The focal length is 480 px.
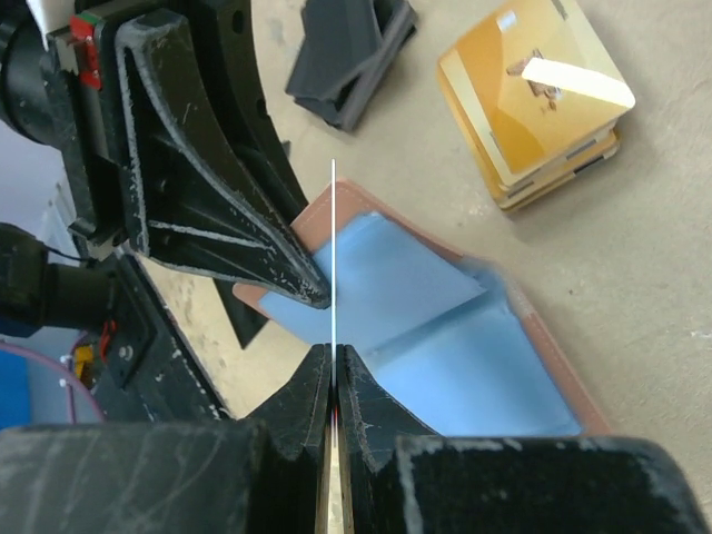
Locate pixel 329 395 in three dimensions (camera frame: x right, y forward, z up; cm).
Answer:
(-0.5, 10.0, -2.7)

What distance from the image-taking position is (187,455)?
0.032 meters

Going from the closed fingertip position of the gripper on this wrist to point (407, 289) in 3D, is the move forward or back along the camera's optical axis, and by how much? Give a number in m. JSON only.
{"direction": "forward", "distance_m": 0.028}

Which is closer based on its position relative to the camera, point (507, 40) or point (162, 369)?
point (507, 40)

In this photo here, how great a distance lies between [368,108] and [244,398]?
222mm

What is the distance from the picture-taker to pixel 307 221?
7.19 inches

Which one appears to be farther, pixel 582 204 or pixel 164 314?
pixel 164 314

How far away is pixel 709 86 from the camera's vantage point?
7.94 inches

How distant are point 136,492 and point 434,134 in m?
0.278

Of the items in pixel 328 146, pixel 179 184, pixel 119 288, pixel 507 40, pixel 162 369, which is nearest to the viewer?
pixel 179 184

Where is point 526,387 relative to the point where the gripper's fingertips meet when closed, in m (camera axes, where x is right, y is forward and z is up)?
(0.070, 0.034, -0.017)

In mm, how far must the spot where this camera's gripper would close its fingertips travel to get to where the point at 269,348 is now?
202

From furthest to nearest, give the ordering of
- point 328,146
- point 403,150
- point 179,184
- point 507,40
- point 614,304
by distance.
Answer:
point 328,146, point 403,150, point 507,40, point 614,304, point 179,184

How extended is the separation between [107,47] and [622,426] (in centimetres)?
22.8

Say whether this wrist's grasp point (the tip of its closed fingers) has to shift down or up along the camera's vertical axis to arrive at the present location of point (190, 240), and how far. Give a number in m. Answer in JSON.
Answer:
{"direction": "up", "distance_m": 0.039}

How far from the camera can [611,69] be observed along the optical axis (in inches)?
7.81

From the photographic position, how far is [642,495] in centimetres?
3.1

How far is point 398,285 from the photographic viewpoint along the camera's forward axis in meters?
0.176

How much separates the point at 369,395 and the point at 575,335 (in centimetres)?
15.0

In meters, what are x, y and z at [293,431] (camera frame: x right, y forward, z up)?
(-0.010, 0.078, -0.027)

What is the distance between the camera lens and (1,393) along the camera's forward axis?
57.0 cm

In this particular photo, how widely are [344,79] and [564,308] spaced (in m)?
0.188

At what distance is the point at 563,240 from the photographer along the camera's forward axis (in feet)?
0.743

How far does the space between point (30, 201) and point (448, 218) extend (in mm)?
656

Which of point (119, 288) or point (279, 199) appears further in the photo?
point (119, 288)

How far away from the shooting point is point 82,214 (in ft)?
0.602

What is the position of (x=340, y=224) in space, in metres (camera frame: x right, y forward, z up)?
(-0.005, 0.173, 0.015)
